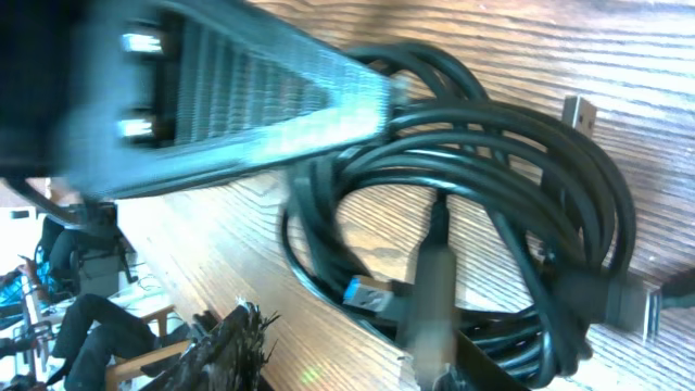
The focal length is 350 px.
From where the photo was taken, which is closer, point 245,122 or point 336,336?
point 245,122

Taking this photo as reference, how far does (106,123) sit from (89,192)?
0.02m

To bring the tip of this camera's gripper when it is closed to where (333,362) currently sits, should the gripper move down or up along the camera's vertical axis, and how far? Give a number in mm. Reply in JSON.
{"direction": "down", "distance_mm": 103}

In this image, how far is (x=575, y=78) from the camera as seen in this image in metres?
0.16

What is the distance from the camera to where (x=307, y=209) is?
0.10m

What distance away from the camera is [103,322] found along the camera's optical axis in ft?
5.42

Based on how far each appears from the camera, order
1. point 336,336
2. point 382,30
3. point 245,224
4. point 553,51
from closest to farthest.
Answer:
1. point 553,51
2. point 382,30
3. point 336,336
4. point 245,224

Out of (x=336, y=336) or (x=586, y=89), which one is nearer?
(x=586, y=89)

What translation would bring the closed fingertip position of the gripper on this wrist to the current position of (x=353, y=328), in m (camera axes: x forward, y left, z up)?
(0.174, -0.007, -0.068)

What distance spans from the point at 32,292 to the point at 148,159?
120.71 inches

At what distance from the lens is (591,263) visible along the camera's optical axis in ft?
0.33

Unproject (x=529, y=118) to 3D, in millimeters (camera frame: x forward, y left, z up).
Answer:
(89, -47, 19)

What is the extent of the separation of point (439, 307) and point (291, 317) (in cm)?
26.9

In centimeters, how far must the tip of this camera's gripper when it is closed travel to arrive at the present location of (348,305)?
2.8

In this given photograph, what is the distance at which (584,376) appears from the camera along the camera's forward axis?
0.17 metres

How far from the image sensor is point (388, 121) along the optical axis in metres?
0.09

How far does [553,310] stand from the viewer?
10.0cm

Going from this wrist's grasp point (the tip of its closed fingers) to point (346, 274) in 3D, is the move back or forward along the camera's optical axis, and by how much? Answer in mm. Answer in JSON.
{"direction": "forward", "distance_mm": 24}

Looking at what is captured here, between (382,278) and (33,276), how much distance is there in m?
3.43

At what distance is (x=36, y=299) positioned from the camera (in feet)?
7.42

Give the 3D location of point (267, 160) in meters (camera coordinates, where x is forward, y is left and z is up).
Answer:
(0.092, 0.020, 0.009)

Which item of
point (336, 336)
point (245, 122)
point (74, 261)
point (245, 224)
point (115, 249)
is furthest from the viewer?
point (115, 249)

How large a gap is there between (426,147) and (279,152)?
1.50 inches

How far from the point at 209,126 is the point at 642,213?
6.75 inches

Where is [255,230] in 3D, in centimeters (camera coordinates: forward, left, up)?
(35.5, 9.0, -3.7)

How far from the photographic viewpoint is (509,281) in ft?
0.61

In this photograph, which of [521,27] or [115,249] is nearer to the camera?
[521,27]
